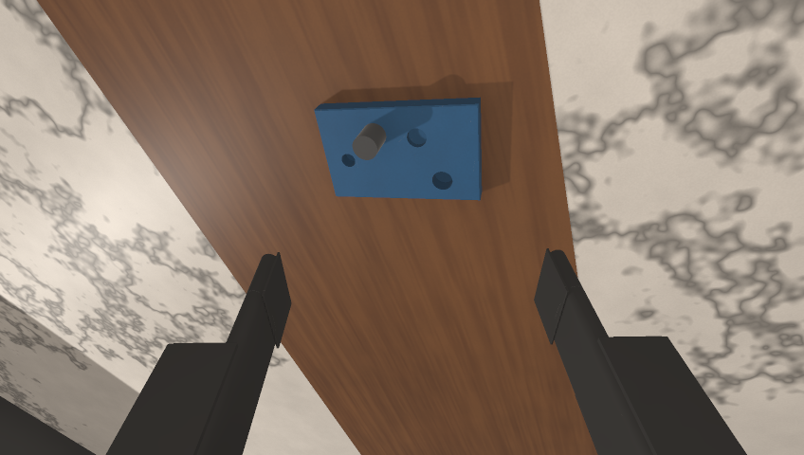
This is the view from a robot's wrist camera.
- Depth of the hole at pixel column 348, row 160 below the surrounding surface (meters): 0.006 m
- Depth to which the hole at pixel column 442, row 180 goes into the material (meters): 0.007 m
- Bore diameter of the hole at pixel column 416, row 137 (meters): 0.009 m
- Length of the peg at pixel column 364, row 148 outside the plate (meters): 0.014 m
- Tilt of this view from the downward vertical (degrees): 39 degrees
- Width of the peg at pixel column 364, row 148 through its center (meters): 0.011 m
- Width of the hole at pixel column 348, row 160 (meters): 0.007 m
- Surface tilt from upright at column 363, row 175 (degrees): 90 degrees
